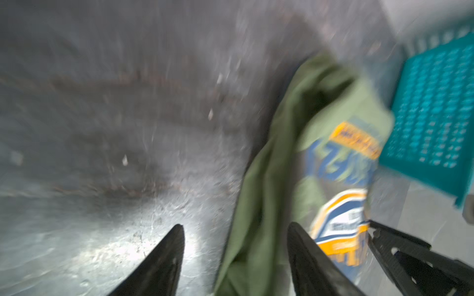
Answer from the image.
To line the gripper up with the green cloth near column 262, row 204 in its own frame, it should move 0.03 m to the right and 0.03 m down.
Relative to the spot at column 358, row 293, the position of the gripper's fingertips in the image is higher.
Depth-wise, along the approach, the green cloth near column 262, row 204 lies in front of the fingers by 0.05 m.
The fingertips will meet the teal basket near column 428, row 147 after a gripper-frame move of 0.29 m to the right, 0.03 m down and 0.15 m forward.
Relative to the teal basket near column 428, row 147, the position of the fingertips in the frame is lower.
